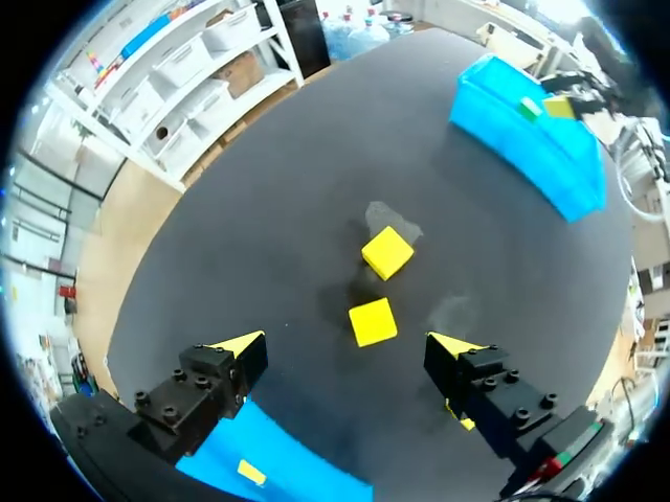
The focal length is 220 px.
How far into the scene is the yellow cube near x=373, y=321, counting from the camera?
0.160 metres
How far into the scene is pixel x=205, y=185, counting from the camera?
0.243 metres
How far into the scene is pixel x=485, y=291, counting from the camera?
0.182 metres
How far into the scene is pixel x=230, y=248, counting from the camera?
0.219 metres
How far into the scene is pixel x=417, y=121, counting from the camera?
0.232 metres
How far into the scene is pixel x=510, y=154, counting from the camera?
0.191 metres
